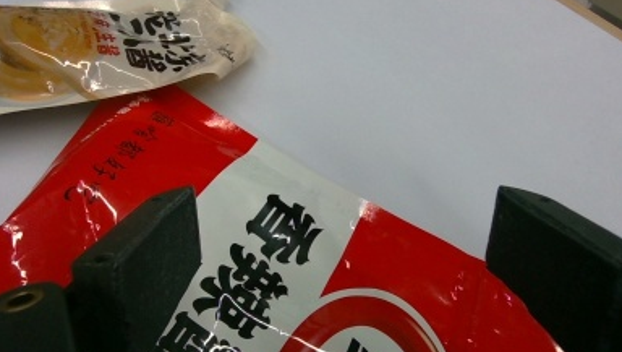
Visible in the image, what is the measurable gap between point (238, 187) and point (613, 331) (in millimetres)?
115

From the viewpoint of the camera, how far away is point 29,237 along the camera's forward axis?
0.10 metres

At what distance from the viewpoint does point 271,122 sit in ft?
0.58

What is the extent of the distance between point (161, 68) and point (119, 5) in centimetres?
7.2

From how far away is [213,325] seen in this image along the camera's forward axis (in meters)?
0.11

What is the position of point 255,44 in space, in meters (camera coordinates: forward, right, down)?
(0.194, -0.031, -0.072)

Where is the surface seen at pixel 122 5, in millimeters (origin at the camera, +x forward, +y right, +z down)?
(197, -106, -95)

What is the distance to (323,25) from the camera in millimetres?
230

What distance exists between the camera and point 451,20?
0.881 ft

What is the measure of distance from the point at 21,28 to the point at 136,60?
0.145 ft

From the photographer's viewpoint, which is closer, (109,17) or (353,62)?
(109,17)

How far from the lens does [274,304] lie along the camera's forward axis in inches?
4.84

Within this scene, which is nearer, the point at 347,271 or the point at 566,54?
the point at 347,271

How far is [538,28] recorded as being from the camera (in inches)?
11.50

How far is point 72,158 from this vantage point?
121 mm

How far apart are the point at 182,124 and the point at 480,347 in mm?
146

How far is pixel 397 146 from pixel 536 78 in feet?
0.47

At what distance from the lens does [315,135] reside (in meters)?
0.18

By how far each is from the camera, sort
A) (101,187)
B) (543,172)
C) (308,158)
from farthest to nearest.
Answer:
(543,172) > (308,158) > (101,187)

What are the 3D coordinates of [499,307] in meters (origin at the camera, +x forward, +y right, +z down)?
(0.138, 0.075, 0.052)

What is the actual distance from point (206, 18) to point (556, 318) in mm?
201

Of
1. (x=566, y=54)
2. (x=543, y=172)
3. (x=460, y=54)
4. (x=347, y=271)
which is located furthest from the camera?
(x=566, y=54)

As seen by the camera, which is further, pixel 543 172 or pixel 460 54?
pixel 460 54
